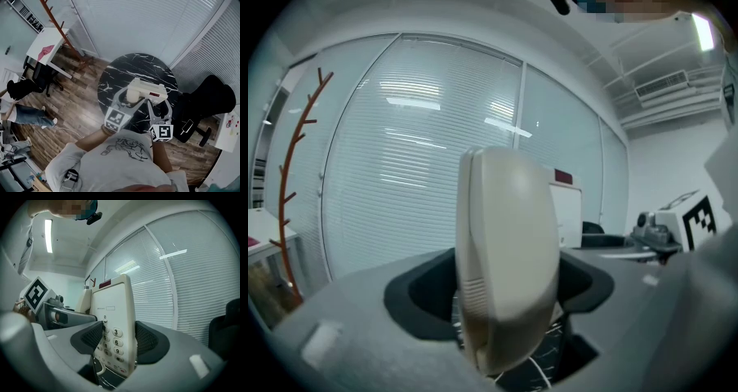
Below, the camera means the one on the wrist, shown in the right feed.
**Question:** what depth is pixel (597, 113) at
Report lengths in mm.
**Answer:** About 1039 mm.

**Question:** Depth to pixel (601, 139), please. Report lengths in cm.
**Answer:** About 104.9 cm.

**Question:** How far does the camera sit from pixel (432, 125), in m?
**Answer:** About 0.565 m.

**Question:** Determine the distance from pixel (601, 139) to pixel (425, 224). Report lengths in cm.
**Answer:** About 181.9 cm.

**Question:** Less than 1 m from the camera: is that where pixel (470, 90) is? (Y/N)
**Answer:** Y.

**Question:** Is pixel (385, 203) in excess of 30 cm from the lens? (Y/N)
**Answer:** Y.

